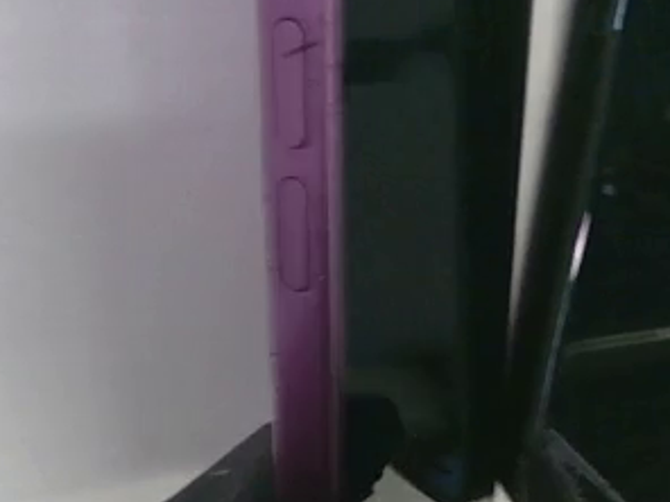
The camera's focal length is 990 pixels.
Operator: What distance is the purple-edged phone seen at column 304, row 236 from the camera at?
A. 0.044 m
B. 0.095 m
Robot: B.
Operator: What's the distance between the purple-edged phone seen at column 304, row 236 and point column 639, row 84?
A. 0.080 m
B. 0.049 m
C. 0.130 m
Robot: A.
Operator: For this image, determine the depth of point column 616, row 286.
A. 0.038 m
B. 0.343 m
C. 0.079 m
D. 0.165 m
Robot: D.
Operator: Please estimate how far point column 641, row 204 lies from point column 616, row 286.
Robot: 0.015 m
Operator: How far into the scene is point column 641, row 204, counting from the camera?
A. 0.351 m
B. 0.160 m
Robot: B.
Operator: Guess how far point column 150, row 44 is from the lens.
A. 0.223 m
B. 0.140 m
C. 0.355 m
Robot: B.
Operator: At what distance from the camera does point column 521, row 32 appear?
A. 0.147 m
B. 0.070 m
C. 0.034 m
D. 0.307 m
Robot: A.
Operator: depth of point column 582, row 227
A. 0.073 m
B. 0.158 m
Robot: B.
